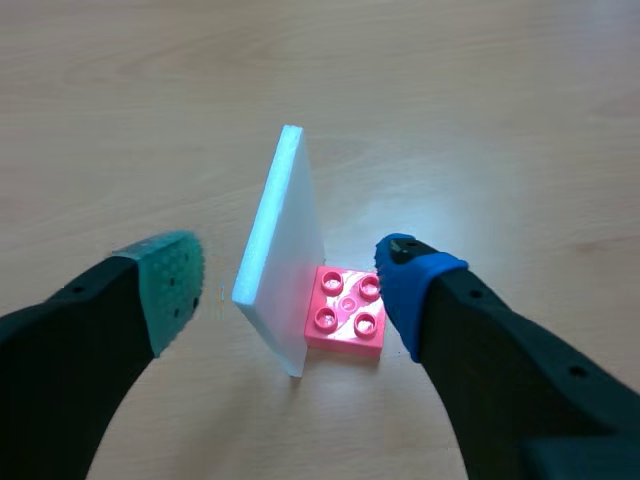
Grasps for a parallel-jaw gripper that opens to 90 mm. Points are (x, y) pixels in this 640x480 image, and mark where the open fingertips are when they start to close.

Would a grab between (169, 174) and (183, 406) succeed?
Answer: No

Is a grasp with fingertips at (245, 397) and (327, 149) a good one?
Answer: Yes

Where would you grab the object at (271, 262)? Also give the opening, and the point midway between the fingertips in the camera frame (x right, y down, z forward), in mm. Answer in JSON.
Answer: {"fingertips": [[240, 247], [332, 259]], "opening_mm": 30, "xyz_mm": [-13, 5, 126]}

